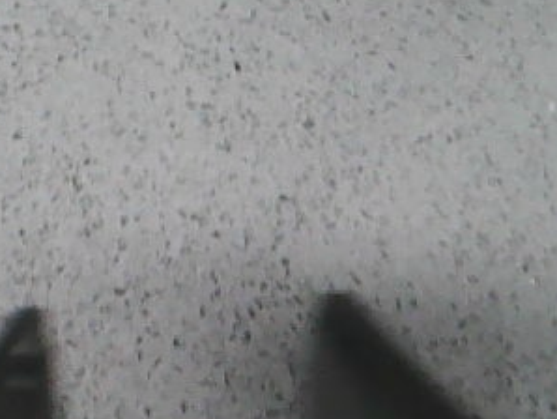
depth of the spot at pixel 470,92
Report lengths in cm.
The spot at pixel 470,92 sits about 28 centimeters away.
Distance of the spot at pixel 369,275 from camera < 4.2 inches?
No
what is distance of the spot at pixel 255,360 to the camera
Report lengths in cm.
Its depth is about 24 centimeters.
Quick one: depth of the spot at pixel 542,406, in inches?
Close to 10 inches.
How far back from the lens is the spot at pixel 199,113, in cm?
The camera is 26 centimeters from the spot at pixel 199,113.
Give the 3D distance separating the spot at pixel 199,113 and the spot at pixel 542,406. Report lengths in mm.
Around 119 millimeters, point to point.
